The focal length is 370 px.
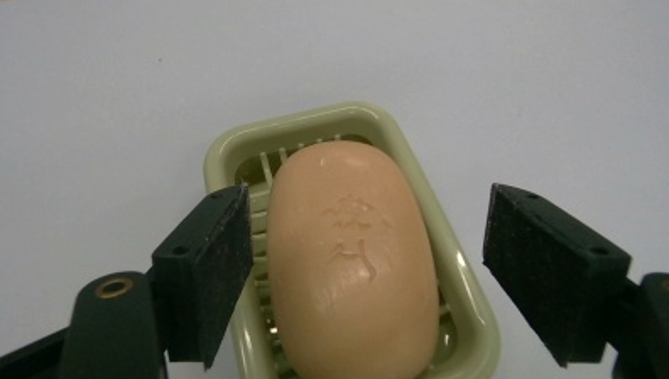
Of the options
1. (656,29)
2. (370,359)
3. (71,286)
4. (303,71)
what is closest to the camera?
(370,359)

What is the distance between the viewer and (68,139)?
7.36 inches

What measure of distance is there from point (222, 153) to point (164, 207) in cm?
4.7

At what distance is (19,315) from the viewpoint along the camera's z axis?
0.478ft

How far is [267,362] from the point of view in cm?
11.5

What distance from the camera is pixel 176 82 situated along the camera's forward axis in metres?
0.208

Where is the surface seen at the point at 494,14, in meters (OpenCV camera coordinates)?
(0.108, -0.118, 0.248)

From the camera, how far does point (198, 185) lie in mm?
177

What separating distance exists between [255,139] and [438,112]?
0.105 meters

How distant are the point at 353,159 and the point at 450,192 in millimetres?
70

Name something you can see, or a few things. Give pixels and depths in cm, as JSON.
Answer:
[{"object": "pale green soap dish", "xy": [225, 154], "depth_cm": 14.9}]

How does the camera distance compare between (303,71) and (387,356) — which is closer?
(387,356)

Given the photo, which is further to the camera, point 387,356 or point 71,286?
point 71,286

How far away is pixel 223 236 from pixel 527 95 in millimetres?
203

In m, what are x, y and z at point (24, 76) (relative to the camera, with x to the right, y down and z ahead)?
(-0.178, -0.064, 0.206)

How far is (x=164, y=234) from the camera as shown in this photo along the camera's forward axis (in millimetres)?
164

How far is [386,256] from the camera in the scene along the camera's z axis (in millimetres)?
112

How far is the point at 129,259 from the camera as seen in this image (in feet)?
0.519
